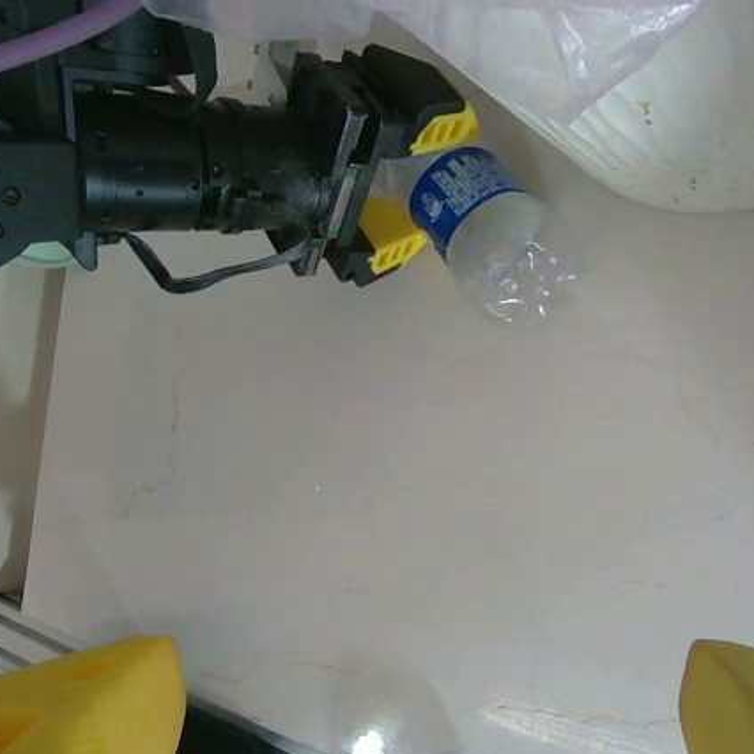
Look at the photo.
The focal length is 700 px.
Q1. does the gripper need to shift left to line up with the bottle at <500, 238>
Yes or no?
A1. No

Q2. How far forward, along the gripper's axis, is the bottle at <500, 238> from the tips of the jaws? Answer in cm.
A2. About 27.6 cm

